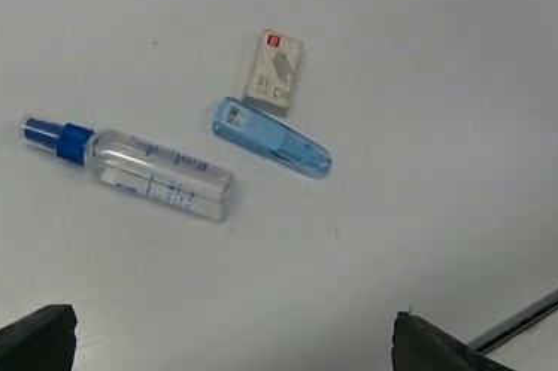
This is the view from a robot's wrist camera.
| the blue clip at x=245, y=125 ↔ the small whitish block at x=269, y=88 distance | 3.2 cm |
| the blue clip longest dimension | 8.4 cm |
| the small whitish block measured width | 2.9 cm |
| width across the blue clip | 2.5 cm |
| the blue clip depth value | 38.4 cm |
